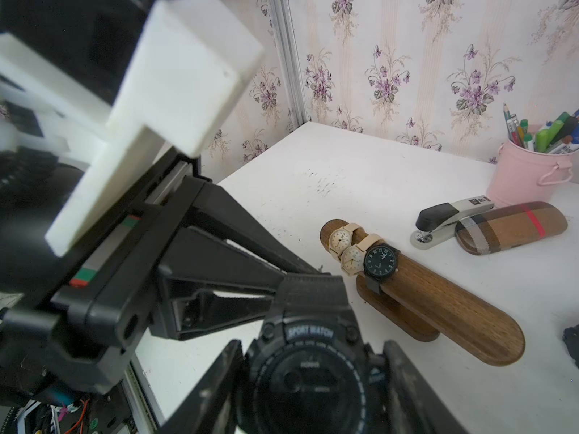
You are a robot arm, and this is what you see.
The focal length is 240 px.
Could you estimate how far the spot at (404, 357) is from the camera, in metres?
Approximately 0.080m.
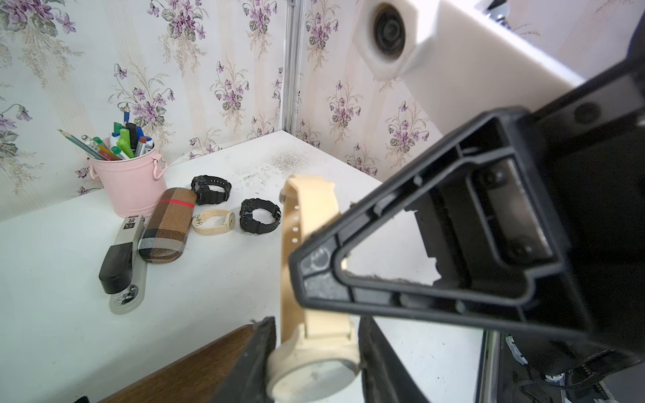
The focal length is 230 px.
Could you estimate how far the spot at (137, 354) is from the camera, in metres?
Approximately 0.271m.
